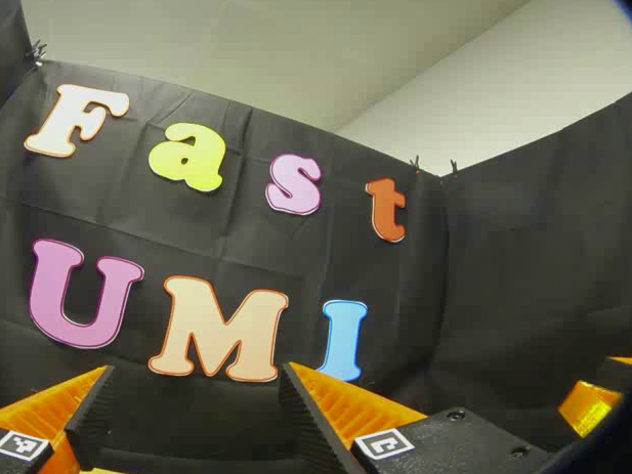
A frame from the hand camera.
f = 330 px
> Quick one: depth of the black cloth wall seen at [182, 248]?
76.5cm
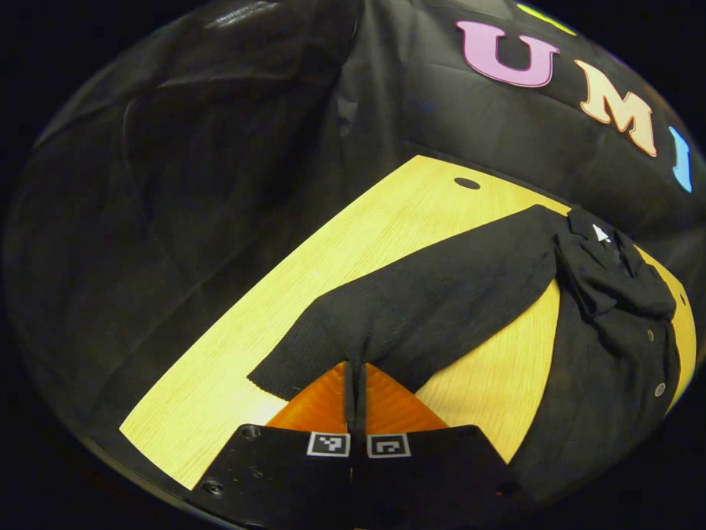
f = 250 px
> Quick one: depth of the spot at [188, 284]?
30.6cm
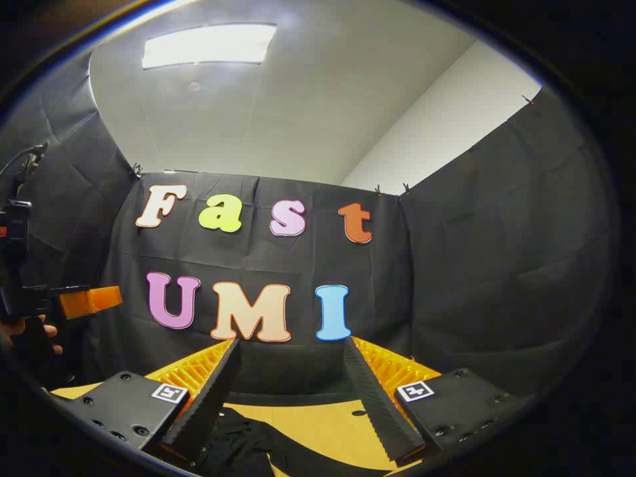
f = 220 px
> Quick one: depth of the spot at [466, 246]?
83.9cm
